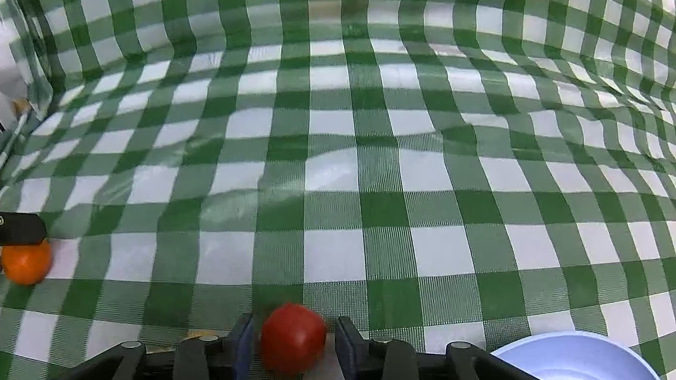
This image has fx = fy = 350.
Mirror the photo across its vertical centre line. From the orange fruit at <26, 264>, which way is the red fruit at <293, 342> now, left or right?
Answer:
Left.
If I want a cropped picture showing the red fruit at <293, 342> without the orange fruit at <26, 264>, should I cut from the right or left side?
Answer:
Left.
